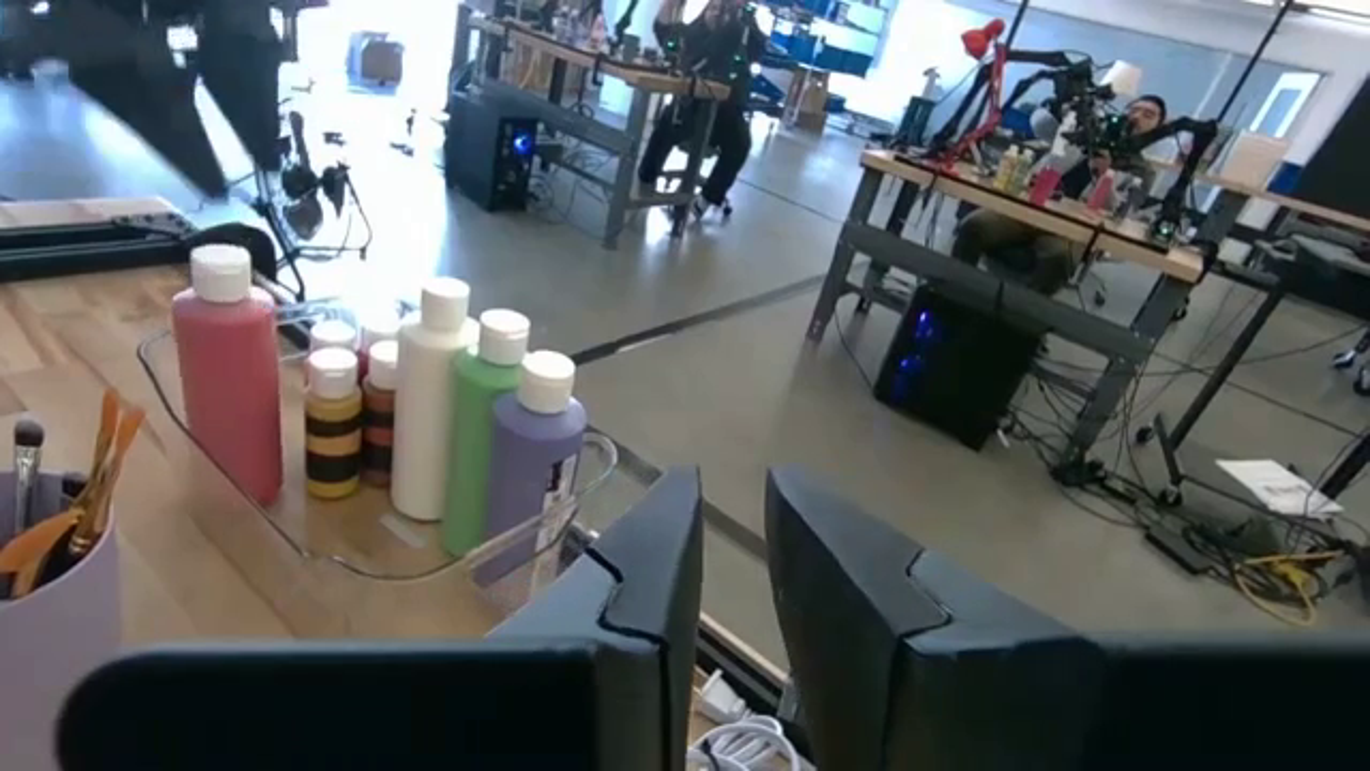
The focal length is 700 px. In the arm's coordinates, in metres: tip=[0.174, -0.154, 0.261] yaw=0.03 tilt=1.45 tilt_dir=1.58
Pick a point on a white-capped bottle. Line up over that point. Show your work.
White-capped bottle: at (439, 333)
Spot straight below the gripper: below the picture
Offset right in the picture: about -0.130 m
Offset up in the picture: about 0.285 m
Picture right, in the arm's axes = (cos(yaw), sin(yaw)) = (cos(0.03), sin(0.03)) = (1.000, 0.030)
Picture up, in the arm's axes = (-sin(yaw), cos(yaw)) = (-0.030, 1.000)
Move = offset right * picture right + offset up * picture up = -0.130 * (1.000, 0.030) + 0.285 * (-0.030, 1.000) = (-0.139, 0.281) m
Goal = tip + move = (0.174, -0.154) + (-0.139, 0.281) = (0.035, 0.127) m
Distance to move = sqrt((-0.139)^2 + 0.281^2) = 0.313 m
Lined up before moving (within 0.02 m)? 0.313 >= 0.02, so no
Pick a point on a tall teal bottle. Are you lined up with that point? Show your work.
Tall teal bottle: at (486, 371)
Spot straight below the gripper: below the picture
Offset right in the picture: about -0.094 m
Offset up in the picture: about 0.255 m
Picture right, in the arm's axes = (cos(yaw), sin(yaw)) = (cos(0.03), sin(0.03)) = (1.000, 0.030)
Picture up, in the arm's axes = (-sin(yaw), cos(yaw)) = (-0.030, 1.000)
Move = offset right * picture right + offset up * picture up = -0.094 * (1.000, 0.030) + 0.255 * (-0.030, 1.000) = (-0.102, 0.252) m
Goal = tip + move = (0.174, -0.154) + (-0.102, 0.252) = (0.072, 0.098) m
Distance to move = sqrt((-0.102)^2 + 0.252^2) = 0.272 m
Lined up (within 0.02 m)? 0.272 >= 0.02, so no
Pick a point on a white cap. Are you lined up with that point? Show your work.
White cap: at (549, 367)
Spot straight below the gripper: below the picture
Offset right in the picture: about -0.058 m
Offset up in the picture: about 0.229 m
Picture right, in the arm's axes = (cos(yaw), sin(yaw)) = (cos(0.03), sin(0.03)) = (1.000, 0.030)
Picture up, in the arm's axes = (-sin(yaw), cos(yaw)) = (-0.030, 1.000)
Move = offset right * picture right + offset up * picture up = -0.058 * (1.000, 0.030) + 0.229 * (-0.030, 1.000) = (-0.065, 0.227) m
Goal = tip + move = (0.174, -0.154) + (-0.065, 0.227) = (0.109, 0.073) m
Distance to move = sqrt((-0.065)^2 + 0.227^2) = 0.236 m
Lined up (within 0.02 m)? 0.236 >= 0.02, so no
